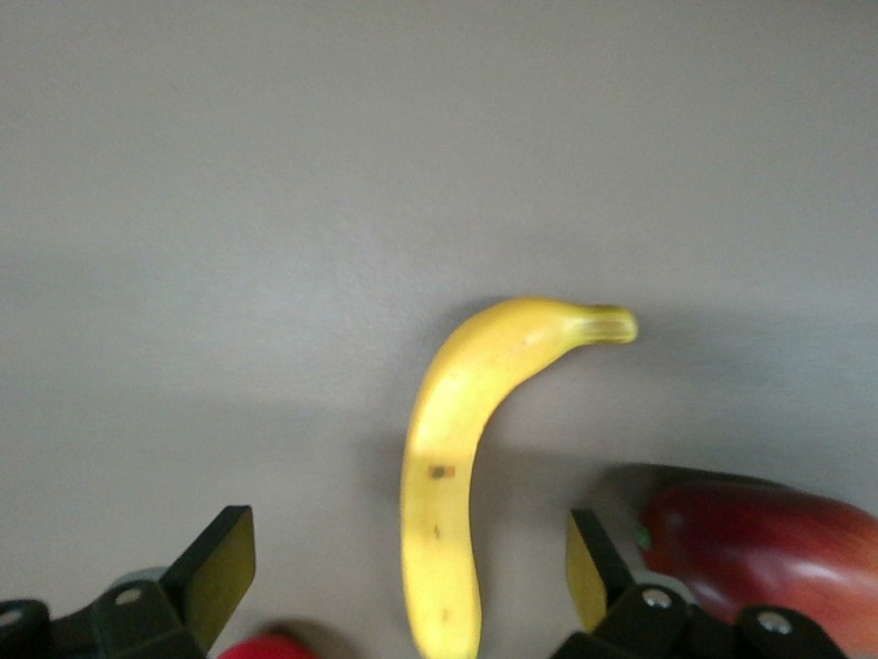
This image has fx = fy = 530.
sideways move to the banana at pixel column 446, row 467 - Right by 1 centimeter
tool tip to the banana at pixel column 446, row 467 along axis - 7 centimeters
